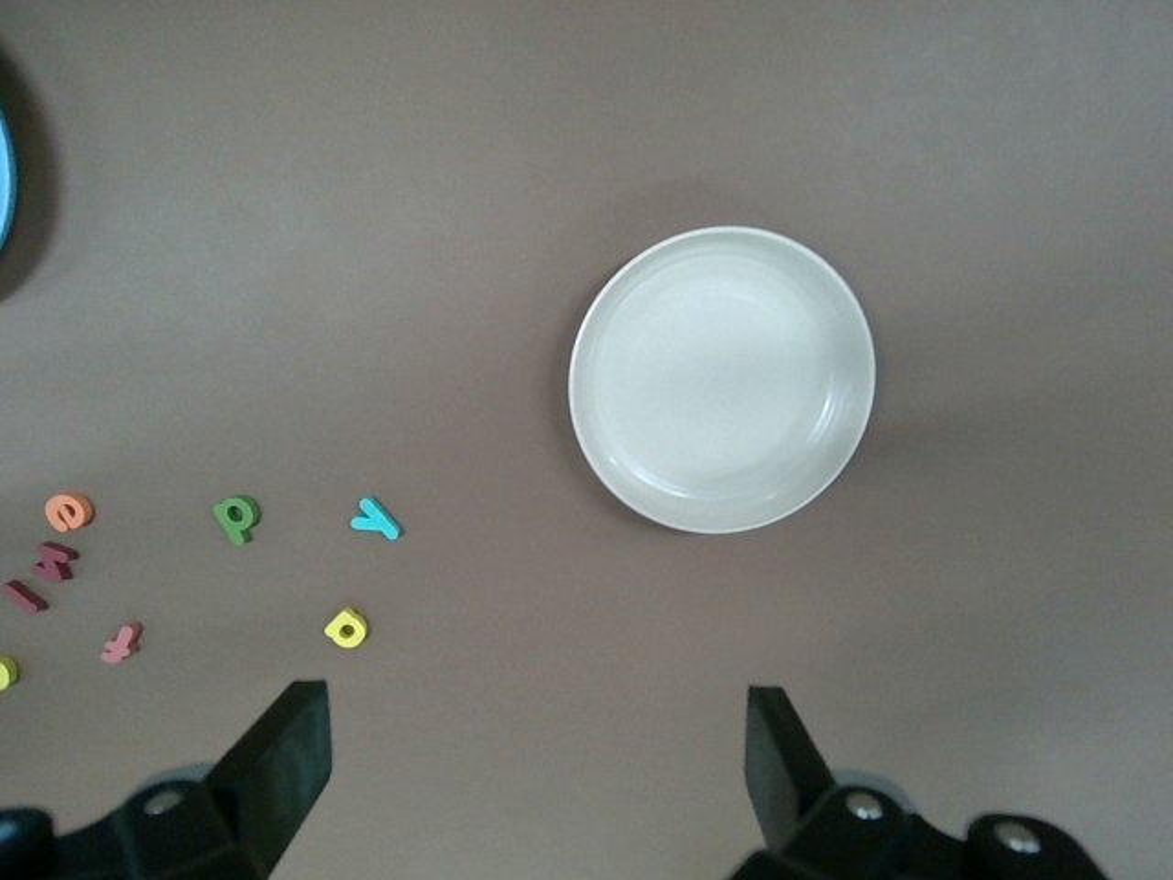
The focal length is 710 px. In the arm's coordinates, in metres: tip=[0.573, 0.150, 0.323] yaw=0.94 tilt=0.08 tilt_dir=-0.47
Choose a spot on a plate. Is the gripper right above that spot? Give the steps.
Plate: pixel (723, 362)
Where the gripper would land: (563, 436)
Gap right in the image ≈ 0.106 m
Gap up in the image ≈ 0.050 m
Image right, in the arm's axes = (cos(yaw), sin(yaw)) = (cos(0.94), sin(0.94)) = (0.590, 0.808)
Image up, in the arm's axes = (-sin(yaw), cos(yaw)) = (-0.808, 0.590)
Move = gap right · image right + gap up · image up = 0.106 · (0.590, 0.808) + 0.050 · (-0.808, 0.590) = (0.022, 0.115) m
New position = tip + move = (0.573, 0.150) + (0.022, 0.115) = (0.595, 0.265) m
Length of the move = √(0.022² + 0.115²) = 0.117 m
Lined up (within 0.02 m)? 0.117 ≥ 0.02, so no
